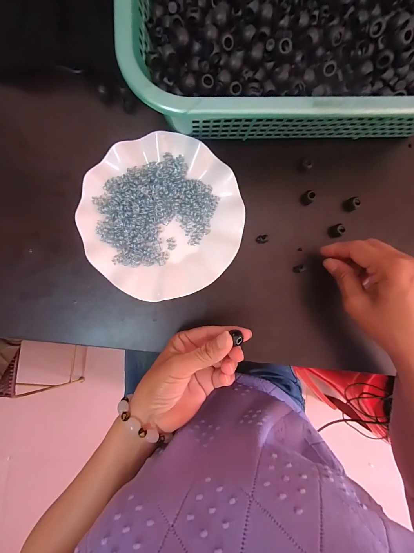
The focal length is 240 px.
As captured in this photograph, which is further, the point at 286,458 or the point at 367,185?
the point at 367,185

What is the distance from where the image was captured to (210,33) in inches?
8.67

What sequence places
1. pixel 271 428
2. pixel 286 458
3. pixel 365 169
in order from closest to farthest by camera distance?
pixel 286 458
pixel 271 428
pixel 365 169

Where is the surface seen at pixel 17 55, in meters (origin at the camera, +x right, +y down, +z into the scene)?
(-0.238, -0.277, 0.307)

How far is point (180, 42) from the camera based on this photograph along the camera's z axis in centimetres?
22.0

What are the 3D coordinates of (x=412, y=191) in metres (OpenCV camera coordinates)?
(0.296, -0.122, 0.352)

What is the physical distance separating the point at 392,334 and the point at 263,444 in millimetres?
153

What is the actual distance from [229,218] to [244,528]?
0.878 feet

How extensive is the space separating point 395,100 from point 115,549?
40.4 cm

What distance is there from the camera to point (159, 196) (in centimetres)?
28.8

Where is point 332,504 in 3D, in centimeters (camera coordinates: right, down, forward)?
(8.9, 16.1, 17.4)

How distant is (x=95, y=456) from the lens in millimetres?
253

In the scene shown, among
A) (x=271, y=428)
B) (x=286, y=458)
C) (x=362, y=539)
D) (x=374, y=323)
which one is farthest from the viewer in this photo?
(x=271, y=428)

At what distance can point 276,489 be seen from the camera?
17.6cm

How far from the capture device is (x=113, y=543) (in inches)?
6.34

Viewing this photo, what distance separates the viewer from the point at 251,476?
18.5 cm

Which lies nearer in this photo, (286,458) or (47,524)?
(286,458)

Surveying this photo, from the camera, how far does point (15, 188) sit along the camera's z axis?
1.000 ft

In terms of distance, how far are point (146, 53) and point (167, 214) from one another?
0.152m

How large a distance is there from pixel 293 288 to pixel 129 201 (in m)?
0.229

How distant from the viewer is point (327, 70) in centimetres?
22.8

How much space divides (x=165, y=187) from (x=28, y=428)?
205.7cm

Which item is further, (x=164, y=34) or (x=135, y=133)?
(x=135, y=133)
